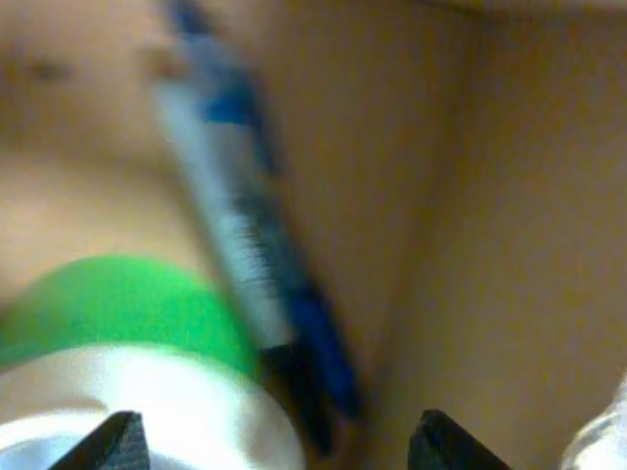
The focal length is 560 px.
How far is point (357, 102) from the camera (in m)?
0.157
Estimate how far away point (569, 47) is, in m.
0.105
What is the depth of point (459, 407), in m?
0.124
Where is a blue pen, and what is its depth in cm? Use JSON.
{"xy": [232, 107], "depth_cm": 15.7}
